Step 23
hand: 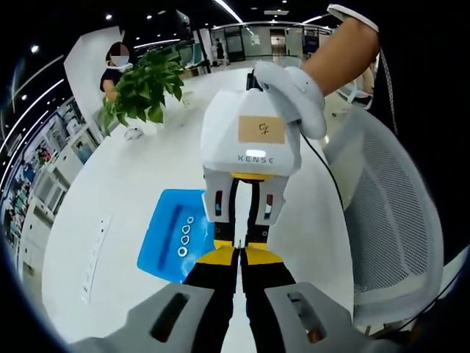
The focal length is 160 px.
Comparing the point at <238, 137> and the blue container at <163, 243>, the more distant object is the blue container at <163, 243>.
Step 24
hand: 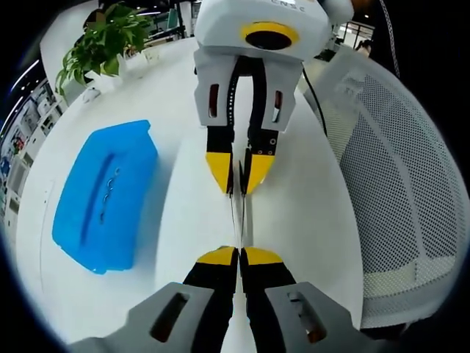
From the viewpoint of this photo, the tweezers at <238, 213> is 151 millimetres away.
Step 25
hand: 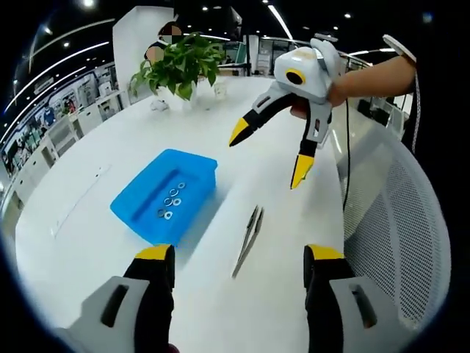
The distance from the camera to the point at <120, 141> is 441 millimetres.
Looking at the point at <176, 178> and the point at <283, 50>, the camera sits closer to the point at <176, 178>.
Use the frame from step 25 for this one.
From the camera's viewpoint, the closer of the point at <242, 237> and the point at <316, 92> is the point at <316, 92>.
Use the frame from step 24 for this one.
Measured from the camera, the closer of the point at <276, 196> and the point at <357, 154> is the point at <276, 196>.
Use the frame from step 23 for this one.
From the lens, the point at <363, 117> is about 246 millimetres away.
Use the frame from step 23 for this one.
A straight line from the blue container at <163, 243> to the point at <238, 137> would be 278 millimetres long.
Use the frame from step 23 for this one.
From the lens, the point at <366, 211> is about 235 millimetres away.
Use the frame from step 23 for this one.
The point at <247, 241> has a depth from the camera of 161 millimetres.
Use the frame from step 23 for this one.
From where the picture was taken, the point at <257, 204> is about 157 millimetres away.
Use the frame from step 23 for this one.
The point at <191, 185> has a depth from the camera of 361 millimetres.
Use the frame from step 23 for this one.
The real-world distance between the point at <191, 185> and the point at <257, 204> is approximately 244 millimetres.
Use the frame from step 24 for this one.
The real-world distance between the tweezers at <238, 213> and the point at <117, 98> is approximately 481 millimetres.
